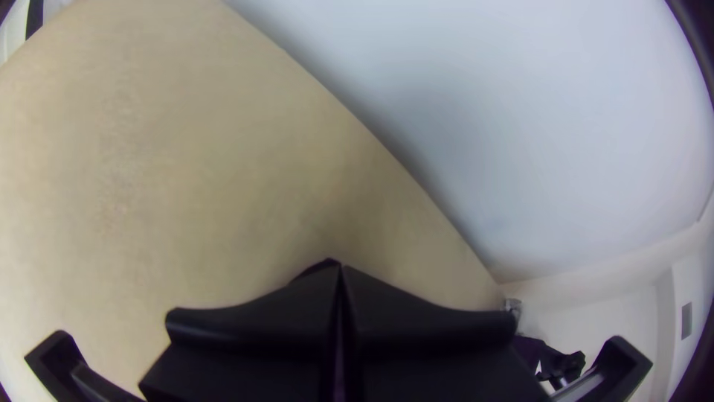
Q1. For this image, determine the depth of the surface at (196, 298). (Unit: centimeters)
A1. about 11.9 cm

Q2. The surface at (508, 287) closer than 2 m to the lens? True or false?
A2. true

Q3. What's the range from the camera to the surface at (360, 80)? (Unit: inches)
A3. about 16.1 in

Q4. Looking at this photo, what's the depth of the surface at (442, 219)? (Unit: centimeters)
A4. about 36.6 cm

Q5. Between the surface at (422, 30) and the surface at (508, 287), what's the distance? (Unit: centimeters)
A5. about 121.7 cm

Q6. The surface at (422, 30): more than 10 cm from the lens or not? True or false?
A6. true

